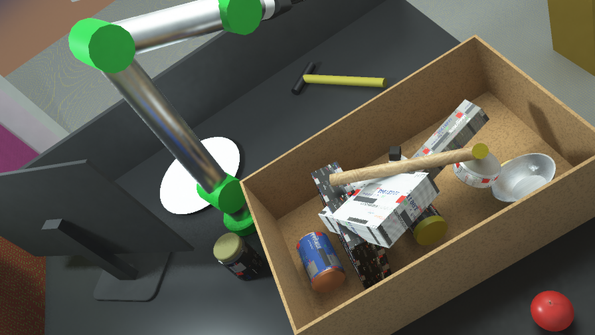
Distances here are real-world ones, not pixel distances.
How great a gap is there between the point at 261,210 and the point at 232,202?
0.259 ft

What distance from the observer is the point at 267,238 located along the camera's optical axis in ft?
3.468

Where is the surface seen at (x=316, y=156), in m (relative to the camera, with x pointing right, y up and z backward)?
(0.043, 0.025, -1.169)

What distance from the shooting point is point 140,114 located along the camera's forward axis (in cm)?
101.4

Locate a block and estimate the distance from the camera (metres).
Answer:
[394, 153], 1.157 metres

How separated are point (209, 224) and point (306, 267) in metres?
0.391

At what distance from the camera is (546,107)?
3.152 ft

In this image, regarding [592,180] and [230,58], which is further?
[230,58]

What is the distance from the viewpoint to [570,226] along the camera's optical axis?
0.927m

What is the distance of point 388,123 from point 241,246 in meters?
0.431

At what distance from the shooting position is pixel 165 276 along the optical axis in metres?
1.320

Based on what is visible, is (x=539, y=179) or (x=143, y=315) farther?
(x=143, y=315)

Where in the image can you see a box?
(384, 207)

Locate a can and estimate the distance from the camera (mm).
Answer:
(479, 171), 957 mm

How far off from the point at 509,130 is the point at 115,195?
0.836 metres

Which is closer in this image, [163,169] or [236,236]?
[236,236]

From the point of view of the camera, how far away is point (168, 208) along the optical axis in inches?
57.09

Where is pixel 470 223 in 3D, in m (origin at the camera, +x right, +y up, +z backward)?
(0.345, -0.111, -1.031)

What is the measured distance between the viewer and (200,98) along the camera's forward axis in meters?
1.598

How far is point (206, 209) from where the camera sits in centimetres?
139.9
